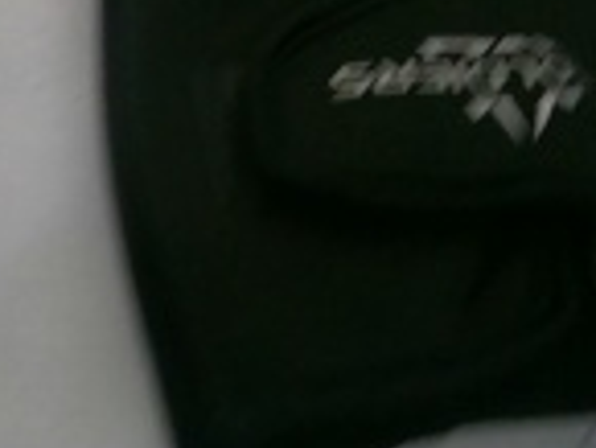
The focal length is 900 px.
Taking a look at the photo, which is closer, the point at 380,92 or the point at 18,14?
the point at 380,92

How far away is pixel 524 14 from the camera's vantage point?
0.459 feet

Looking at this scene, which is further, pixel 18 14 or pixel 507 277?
pixel 18 14

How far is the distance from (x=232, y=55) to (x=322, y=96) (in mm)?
15

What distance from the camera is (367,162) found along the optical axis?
126 mm

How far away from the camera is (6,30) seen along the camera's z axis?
0.523 feet

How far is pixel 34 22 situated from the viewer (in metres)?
0.162

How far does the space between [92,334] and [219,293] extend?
3.1cm

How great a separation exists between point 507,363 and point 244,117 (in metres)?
0.048

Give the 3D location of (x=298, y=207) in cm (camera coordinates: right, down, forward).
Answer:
(0.0, -0.2, 12.7)

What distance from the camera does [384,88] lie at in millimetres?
131

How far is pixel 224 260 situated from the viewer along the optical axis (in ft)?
0.412

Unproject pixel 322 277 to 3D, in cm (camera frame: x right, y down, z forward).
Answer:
(0.3, 0.7, 12.6)

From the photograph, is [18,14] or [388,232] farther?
[18,14]

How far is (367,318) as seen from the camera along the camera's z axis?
4.95 inches

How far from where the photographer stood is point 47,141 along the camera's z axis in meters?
0.154

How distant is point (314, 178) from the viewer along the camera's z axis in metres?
0.125

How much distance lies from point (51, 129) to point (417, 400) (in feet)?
0.252

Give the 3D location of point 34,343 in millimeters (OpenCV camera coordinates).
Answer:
(-42, 19, 141)
